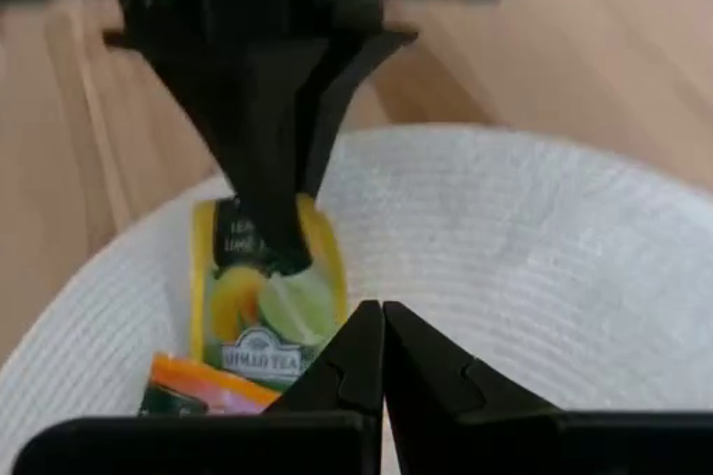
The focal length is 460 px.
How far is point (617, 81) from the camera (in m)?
0.190
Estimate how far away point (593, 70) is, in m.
0.194
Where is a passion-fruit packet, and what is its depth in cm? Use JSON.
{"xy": [191, 388], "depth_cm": 16.9}
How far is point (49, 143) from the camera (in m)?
0.233
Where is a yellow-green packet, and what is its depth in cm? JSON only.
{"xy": [269, 315], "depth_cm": 17.1}
